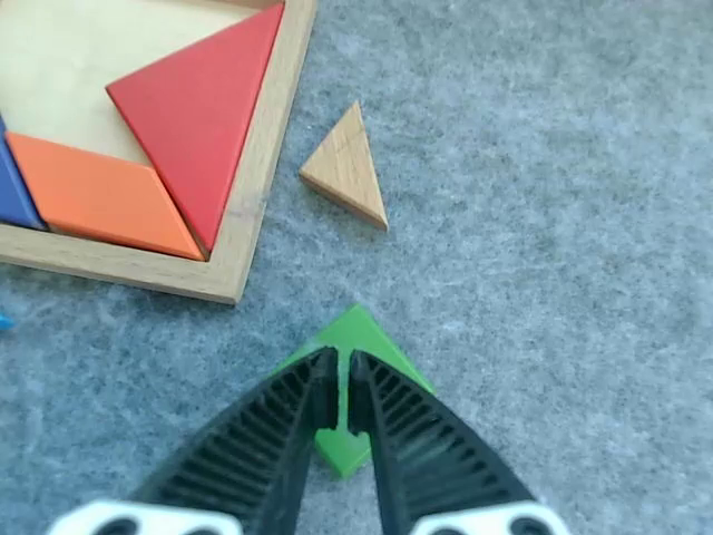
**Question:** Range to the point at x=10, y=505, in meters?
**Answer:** 0.134m

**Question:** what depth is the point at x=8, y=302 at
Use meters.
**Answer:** 0.150m

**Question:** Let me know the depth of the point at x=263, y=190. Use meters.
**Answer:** 0.159m

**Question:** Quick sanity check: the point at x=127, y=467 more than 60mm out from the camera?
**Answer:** yep

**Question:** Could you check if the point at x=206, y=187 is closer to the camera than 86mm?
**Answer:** nope

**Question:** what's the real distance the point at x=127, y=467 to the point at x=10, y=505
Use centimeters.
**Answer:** 3.2cm

